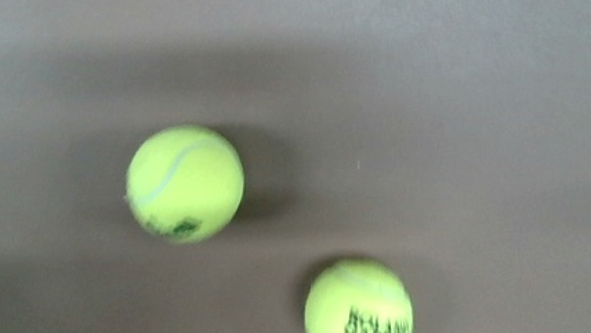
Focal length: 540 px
**Question:** Any idea how wide the fuzzy yellow-green tennis ball @ [185, 183] is? Measure in m. Roughly is fine.
**Answer:** 0.07 meters

